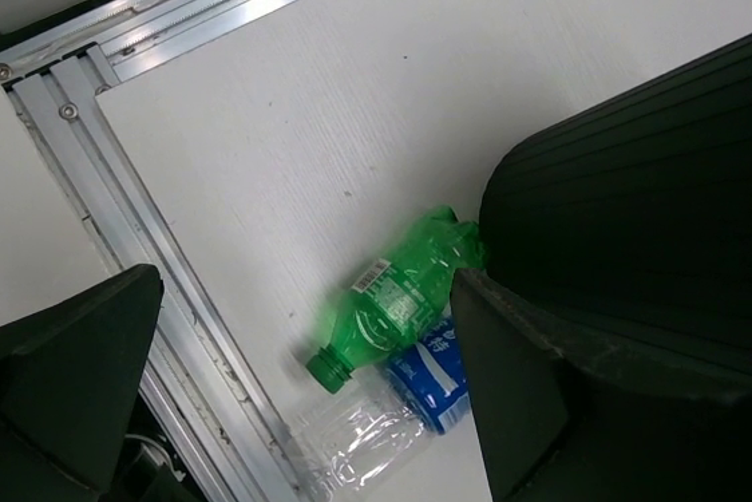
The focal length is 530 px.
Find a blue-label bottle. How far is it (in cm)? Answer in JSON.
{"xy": [439, 367], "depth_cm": 37.3}
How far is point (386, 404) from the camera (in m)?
0.40
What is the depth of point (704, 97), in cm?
24.0
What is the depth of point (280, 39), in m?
0.42
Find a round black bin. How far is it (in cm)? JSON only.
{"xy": [653, 161], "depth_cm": 25.9}
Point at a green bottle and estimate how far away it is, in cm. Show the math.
Position in the image: (406, 301)
Edges: (313, 376), (476, 227)
Size in the image = √((476 − 313)² + (376 − 227)²) = 221 px
True size ≈ 16.0 cm
Distance from the camera = focal length × true size / size in the image = 530 × 16.0 / 221 = 38.4 cm
